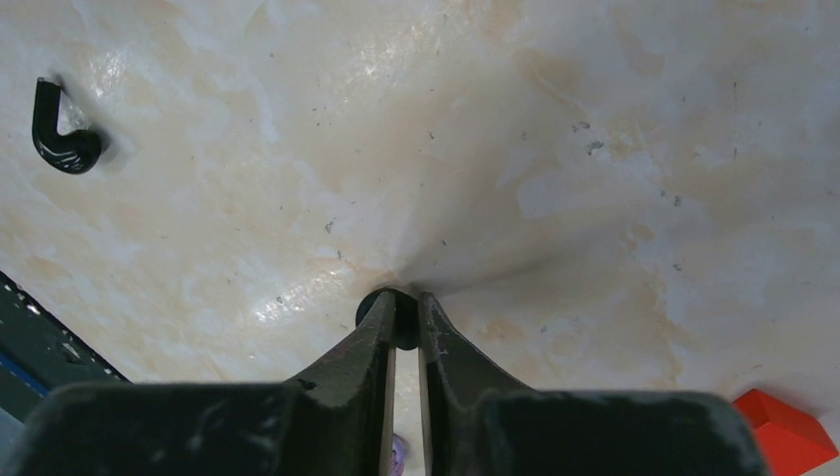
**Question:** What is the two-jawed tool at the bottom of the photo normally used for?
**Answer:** Gripping and picking up objects

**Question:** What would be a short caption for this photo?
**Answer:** Gripper above a marbled cream surface

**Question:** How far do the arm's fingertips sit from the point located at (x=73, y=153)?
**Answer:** 12.7 centimetres

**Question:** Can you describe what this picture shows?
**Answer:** A dark two-fingered gripper reaches over a small dark round object on a mottled cream surface, with a glossy black hook-shaped item at the upper left and a red block-like object at the lower right.

